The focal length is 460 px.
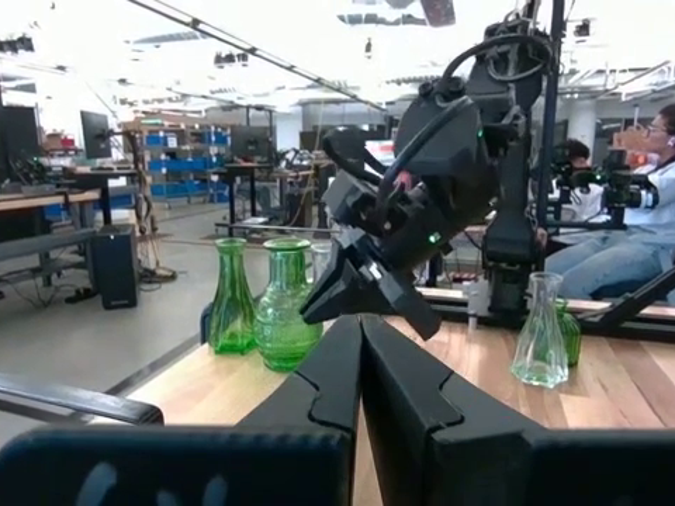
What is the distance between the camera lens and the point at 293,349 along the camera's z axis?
487mm

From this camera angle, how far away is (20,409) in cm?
198.5

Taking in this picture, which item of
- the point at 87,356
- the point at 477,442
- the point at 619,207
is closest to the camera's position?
the point at 477,442

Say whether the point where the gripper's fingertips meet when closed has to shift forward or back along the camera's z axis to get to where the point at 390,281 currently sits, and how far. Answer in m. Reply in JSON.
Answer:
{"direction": "forward", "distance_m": 0.242}

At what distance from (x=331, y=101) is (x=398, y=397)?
17.350 feet

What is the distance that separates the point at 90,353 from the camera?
2.640 metres

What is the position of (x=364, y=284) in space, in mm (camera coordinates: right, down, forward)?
(23, 27, 393)

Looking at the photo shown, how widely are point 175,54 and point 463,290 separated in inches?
202.93

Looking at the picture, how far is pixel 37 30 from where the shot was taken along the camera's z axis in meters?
4.469

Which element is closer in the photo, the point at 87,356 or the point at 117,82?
the point at 87,356

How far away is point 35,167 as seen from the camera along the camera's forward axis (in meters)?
3.450

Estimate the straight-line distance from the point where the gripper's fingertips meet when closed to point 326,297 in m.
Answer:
0.305

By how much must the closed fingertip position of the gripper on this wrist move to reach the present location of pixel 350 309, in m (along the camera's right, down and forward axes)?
(0.005, 0.032, 0.306)

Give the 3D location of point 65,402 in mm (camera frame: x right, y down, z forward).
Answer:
(-104, 57, 169)

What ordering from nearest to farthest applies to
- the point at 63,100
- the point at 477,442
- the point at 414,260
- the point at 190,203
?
the point at 477,442 < the point at 414,260 < the point at 63,100 < the point at 190,203

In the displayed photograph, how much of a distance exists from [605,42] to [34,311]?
5681 millimetres

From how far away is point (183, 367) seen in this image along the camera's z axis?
485mm

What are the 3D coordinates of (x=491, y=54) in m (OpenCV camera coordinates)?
(0.166, -0.214, 0.496)

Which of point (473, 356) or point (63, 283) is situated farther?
point (63, 283)

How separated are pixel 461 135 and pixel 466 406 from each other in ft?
0.951

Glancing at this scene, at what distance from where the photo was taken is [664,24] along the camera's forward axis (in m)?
4.418

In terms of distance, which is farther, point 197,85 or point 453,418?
point 197,85

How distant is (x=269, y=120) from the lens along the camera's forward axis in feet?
17.084

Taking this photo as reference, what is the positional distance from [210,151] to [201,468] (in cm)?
555.4

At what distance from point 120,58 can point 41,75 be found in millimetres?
811

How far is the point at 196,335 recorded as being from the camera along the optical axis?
2.948 metres

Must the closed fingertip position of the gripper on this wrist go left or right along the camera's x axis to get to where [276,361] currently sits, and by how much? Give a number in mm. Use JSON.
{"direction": "left", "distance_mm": 73}
